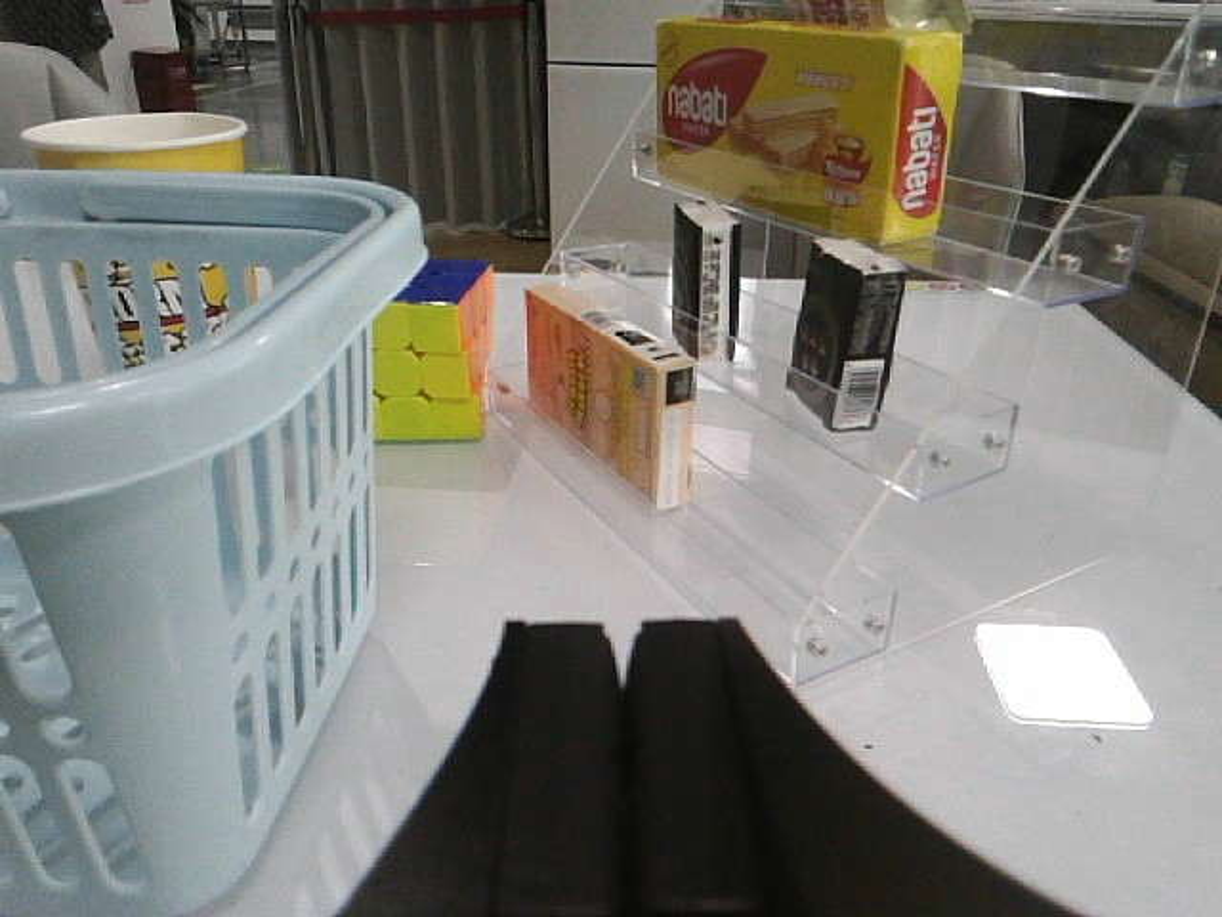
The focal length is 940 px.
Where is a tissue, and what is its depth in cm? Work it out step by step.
Pixel: (846, 335)
Opposite edges: (828, 428), (862, 246)
Size in pixels = √((862 - 828)² + (428 - 246)²) = 185 px
Actual size ≈ 8.1 cm
Depth = focal length × actual size / size in pixels = 940 × 8.1 / 185 = 41.2 cm
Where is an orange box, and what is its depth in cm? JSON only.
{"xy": [611, 394], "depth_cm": 51.1}
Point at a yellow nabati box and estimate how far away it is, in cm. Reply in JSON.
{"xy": [802, 113], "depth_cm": 46.3}
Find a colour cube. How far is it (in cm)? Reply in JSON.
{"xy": [434, 354], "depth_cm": 55.1}
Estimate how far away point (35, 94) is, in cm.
157.1
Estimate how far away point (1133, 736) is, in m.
0.36
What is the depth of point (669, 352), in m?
0.48
